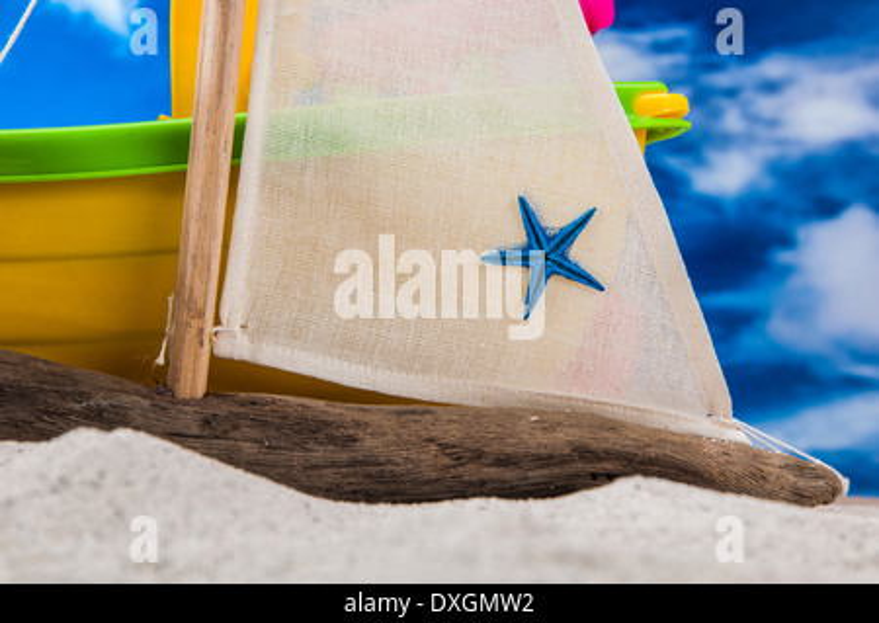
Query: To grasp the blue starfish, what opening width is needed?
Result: 0.031 metres
